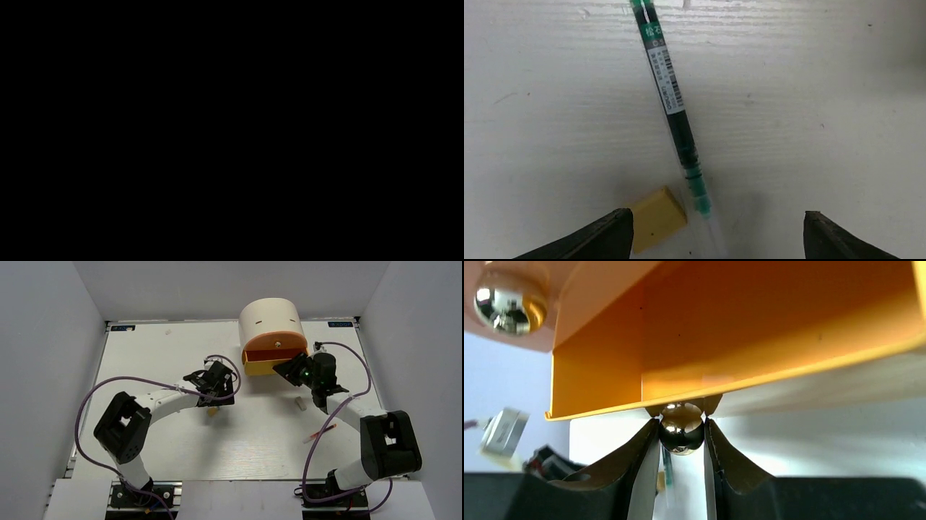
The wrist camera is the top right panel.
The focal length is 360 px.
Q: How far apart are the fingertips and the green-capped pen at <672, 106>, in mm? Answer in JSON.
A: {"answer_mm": 57}
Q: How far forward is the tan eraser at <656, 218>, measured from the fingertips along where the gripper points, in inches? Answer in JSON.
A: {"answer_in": 0.6}
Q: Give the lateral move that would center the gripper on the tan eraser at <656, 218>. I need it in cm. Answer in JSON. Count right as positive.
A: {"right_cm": -3.1}
